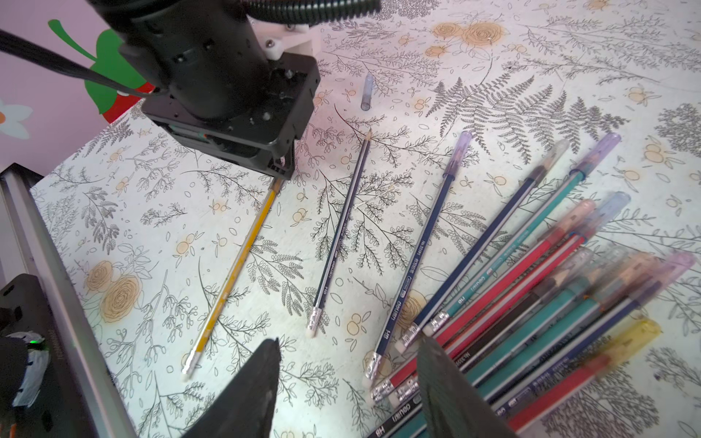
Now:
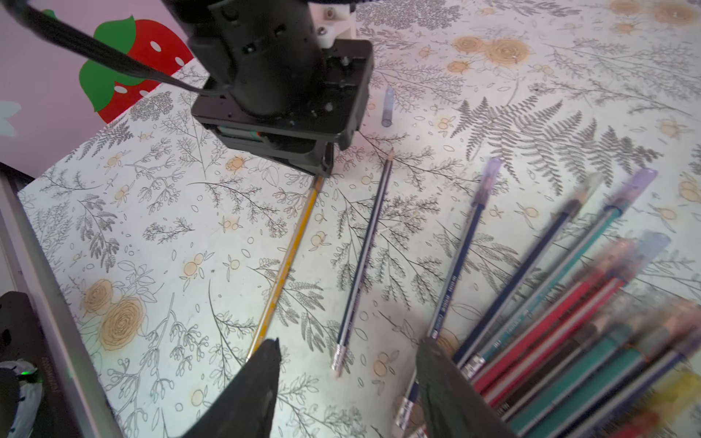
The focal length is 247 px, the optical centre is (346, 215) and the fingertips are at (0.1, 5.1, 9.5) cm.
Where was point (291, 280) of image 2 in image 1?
[273, 253]
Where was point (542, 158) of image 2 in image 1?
[512, 130]
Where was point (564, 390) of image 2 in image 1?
[523, 338]
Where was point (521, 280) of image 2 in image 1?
[486, 242]
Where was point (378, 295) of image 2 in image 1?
[353, 263]
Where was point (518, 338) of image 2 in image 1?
[481, 294]
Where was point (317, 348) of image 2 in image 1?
[296, 312]
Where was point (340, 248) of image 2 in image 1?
[319, 223]
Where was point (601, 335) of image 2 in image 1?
[560, 288]
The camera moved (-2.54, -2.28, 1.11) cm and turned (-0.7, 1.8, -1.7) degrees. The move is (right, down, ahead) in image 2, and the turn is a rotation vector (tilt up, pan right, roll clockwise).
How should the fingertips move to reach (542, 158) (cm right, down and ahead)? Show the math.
Same point in image 1: (512, 130)
Lens distortion: small
Without the rotation = (512, 130) rotated by (0.7, -1.8, 1.7) degrees = (504, 133)
Parallax in x = 504 - 542 = -38 px
Pixels from centre = 504 - 346 = 158 px
Depth = (focal length · move right - pixels from centre · move ahead) / parallax = (247 · (-2.54) - 158 · 1.11) / (-38) = (-627.38 - 175.38) / (-38) = -802.76 / (-38) = 21.1 cm
Right of the camera ≈ 16.8 cm
Down from the camera ≈ -4.5 cm
Offset = (right, down, depth) - fingertips = (16.8, -4.5, 21.1) - (0.1, 5.1, 9.5) = (16.7, -9.6, 11.6) cm
If I closed now, would that point be between the fingertips? no
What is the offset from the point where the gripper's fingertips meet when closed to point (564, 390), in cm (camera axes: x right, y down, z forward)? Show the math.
Same point in image 1: (523, 338)
Lens distortion: small
Without the rotation = (523, 338) rotated by (0.7, -1.8, 1.7) degrees = (507, 337)
Parallax in x = 507 - 564 = -57 px
Pixels from centre = 507 - 346 = 161 px
Depth = (focal length · move right - pixels from centre · move ahead) / parallax = (247 · (-2.54) - 161 · 1.11) / (-57) = (-627.38 - 178.71) / (-57) = -806.09 / (-57) = 14.1 cm
Right of the camera ≈ 12.5 cm
Down from the camera ≈ 9.4 cm
Offset = (right, down, depth) - fingertips = (12.5, 9.4, 14.1) - (0.1, 5.1, 9.5) = (12.4, 4.3, 4.6) cm
If I closed now, would that point be between the fingertips? no
